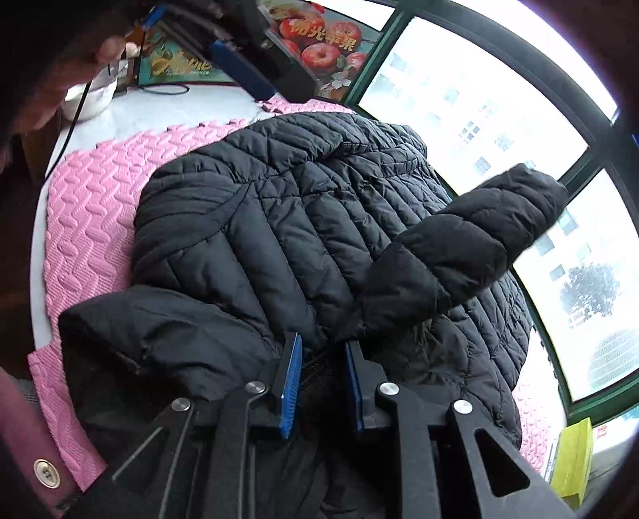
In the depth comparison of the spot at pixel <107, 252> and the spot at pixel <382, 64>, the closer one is the spot at pixel <107, 252>.
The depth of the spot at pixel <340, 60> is 428 millimeters.
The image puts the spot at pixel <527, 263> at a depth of 405 millimeters.
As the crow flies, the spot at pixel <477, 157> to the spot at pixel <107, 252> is 643 millimeters.
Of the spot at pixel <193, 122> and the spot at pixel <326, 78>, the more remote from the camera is the spot at pixel <326, 78>.
